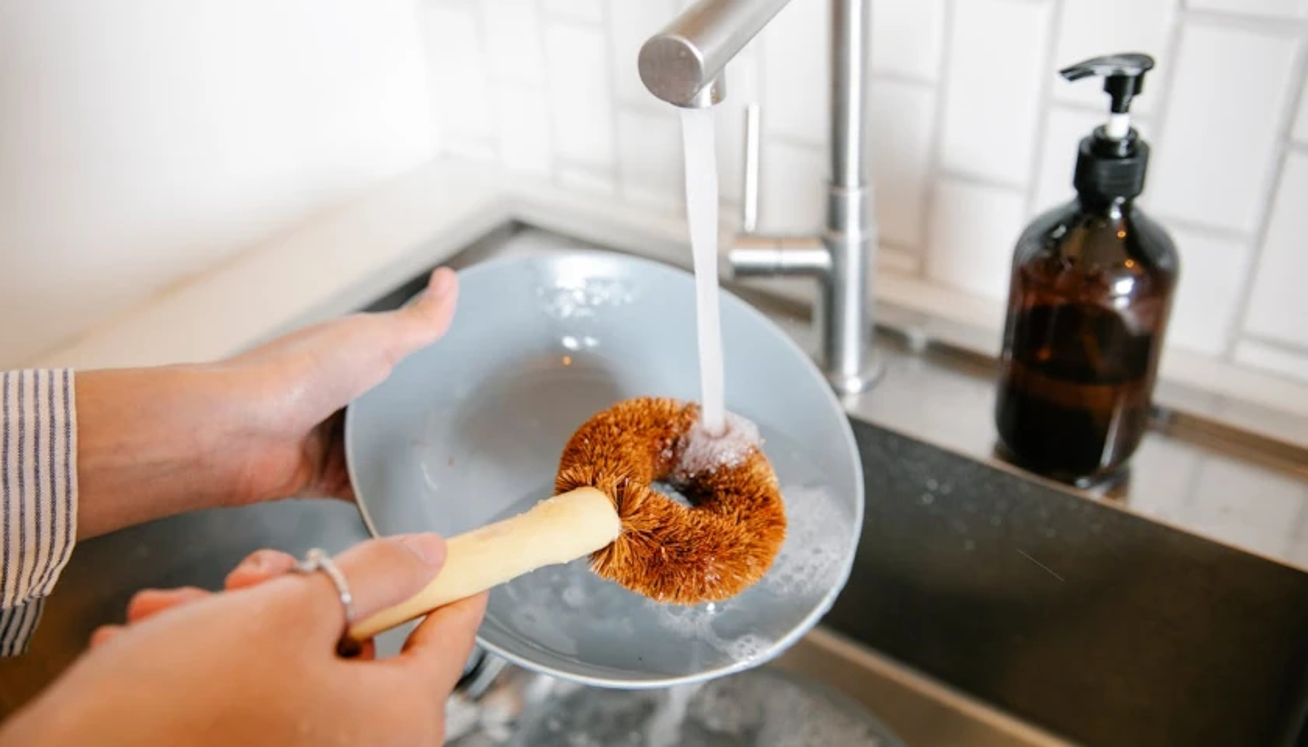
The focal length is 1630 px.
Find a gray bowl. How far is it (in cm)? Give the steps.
Pixel: (519, 434)
Endpoints: (407, 360), (846, 575)
Size in the image = √((846 - 407)² + (575 - 360)²) = 489 px
Physical size ≈ 22.5 cm
Distance = focal length · physical size / size in the image = 1630 · 22.5 / 489 = 75.0 cm
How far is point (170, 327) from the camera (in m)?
0.863
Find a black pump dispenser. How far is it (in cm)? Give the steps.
Pixel: (1089, 304)
Endpoints: (1061, 478), (1126, 55)
Size in the image = √((1126 - 1061)² + (478 - 55)²) = 428 px
Physical size ≈ 18.7 cm
Distance = focal length · physical size / size in the image = 1630 · 18.7 / 428 = 71.2 cm
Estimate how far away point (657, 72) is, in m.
0.573
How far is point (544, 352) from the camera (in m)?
0.792
